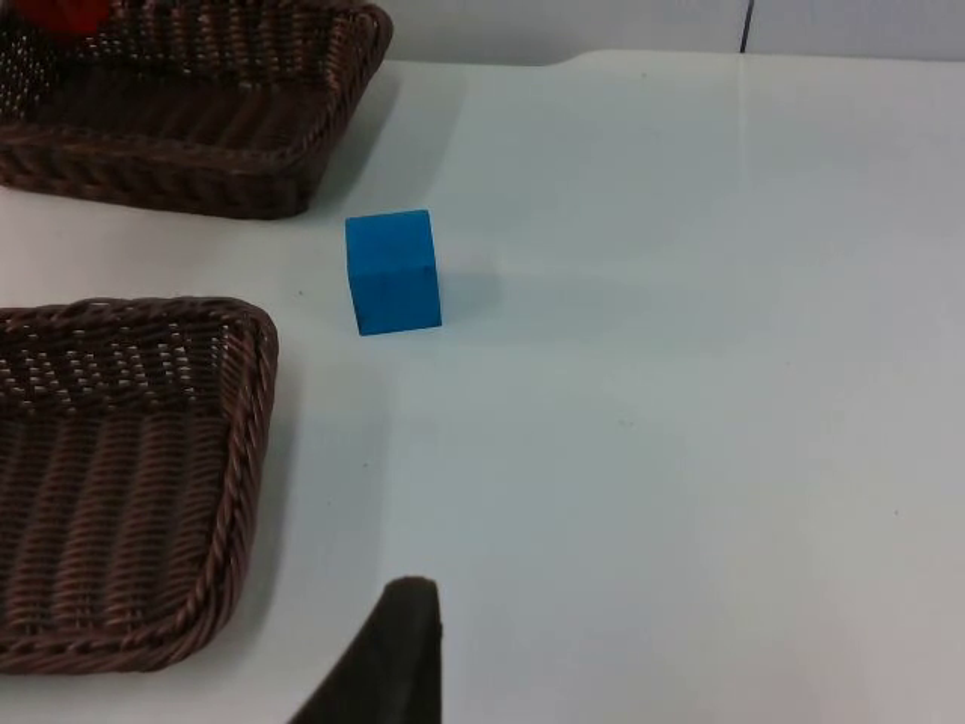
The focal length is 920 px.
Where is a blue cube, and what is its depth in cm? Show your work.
Pixel: (394, 270)
Endpoints: (385, 213), (399, 331)
Apparent size = √((399 - 385)² + (331 - 213)²) = 119 px
Real size ≈ 6.8 cm
Distance = focal length × real size / apparent size = 920 × 6.8 / 119 = 52.6 cm
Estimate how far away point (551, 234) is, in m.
0.587
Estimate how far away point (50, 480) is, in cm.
46.5
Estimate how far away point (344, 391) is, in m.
0.508
